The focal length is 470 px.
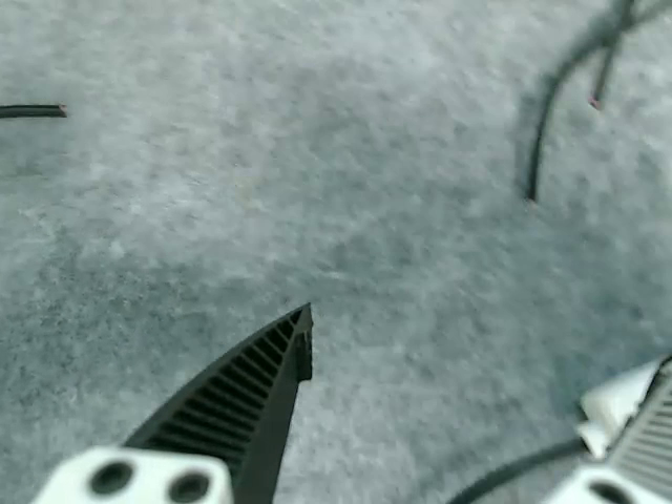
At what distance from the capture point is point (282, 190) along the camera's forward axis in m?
0.192

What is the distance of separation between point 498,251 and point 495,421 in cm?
6.3

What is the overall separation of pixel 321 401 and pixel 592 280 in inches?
4.37

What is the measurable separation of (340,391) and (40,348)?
0.120 metres

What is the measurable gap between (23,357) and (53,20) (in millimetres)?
148

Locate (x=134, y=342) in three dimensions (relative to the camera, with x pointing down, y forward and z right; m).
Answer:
(0.035, 0.186, -0.079)

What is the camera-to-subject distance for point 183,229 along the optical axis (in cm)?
19.2

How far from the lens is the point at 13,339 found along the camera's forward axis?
0.190 m

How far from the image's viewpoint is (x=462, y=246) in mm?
183

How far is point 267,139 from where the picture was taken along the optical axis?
0.196 m

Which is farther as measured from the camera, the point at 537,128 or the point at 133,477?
the point at 537,128

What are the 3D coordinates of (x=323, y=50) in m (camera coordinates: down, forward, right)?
(-0.085, 0.201, -0.005)

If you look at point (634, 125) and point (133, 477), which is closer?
point (133, 477)

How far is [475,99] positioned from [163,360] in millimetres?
161

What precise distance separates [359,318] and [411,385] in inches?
1.23

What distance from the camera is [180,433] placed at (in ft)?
0.281

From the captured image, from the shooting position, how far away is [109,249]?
0.193m

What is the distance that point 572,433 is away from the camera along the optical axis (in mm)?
171

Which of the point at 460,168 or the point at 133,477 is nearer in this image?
the point at 133,477

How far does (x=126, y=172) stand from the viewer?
19.8 cm

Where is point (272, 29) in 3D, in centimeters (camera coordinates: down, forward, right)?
(-9.5, 20.4, -2.7)
